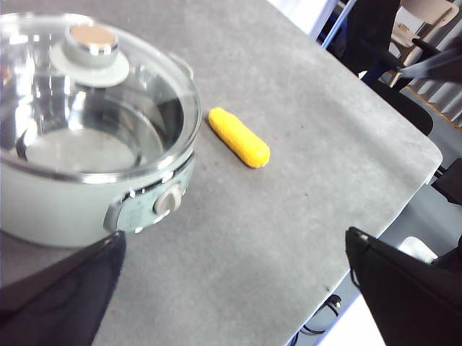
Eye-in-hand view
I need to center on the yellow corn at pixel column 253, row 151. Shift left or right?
The side of the gripper that the yellow corn at pixel column 253, row 151 is on is the right.
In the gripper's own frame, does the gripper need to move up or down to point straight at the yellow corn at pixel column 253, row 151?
In gripper coordinates, the vertical direction toward the yellow corn at pixel column 253, row 151 is down.
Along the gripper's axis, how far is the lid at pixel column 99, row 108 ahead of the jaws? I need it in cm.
The forward offset of the lid at pixel column 99, row 108 from the gripper's fingertips along the approach axis is 32.0 centimetres.
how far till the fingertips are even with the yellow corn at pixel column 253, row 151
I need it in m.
Only counting the approach direction, the yellow corn at pixel column 253, row 151 is forward of the fingertip plane by 0.396 metres.
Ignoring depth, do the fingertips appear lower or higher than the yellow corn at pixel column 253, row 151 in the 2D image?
In the 2D image, the fingertips appear lower than the yellow corn at pixel column 253, row 151.
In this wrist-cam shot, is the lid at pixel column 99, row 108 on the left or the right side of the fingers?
The side of the gripper that the lid at pixel column 99, row 108 is on is the left.
